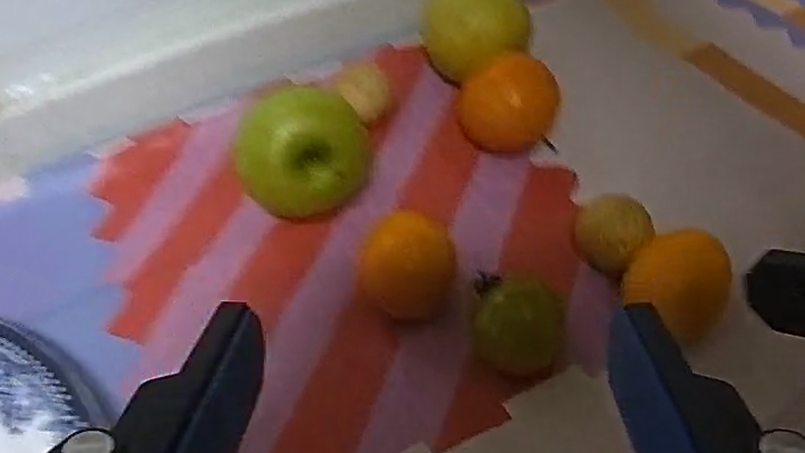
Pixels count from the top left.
> If the wrist rolled 180 degrees so the camera is upside down, would the greenish tomato at (516, 325) show up to the left or right of the green apple at (299, 150)?
1. right 2. left
2
> With a horizontal ruler's zero at the left edge of the photo, which has the smaller reading, the yellow-green apple at (474, 27) or the green apple at (299, 150)?
1. the yellow-green apple 2. the green apple
2
> Towing the yellow-green apple at (474, 27) and the greenish tomato at (516, 325) away from the lens together, is the greenish tomato at (516, 325) the trailing one?
1. no 2. yes
2
> If the camera swivels sideways, in which direction, right or left, does the blue-and-white plate at (18, 374) get centred before it is lost?
1. right 2. left
2
